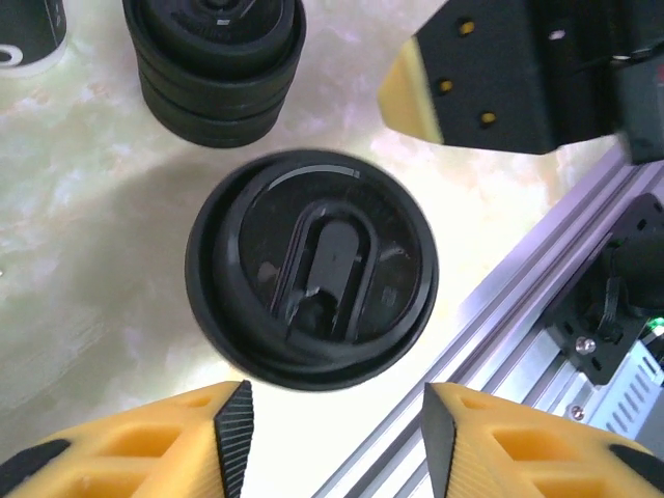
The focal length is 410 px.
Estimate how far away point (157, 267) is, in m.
0.23
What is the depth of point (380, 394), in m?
0.26
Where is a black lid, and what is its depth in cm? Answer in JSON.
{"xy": [312, 265], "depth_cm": 13.6}
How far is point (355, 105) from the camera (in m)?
0.31
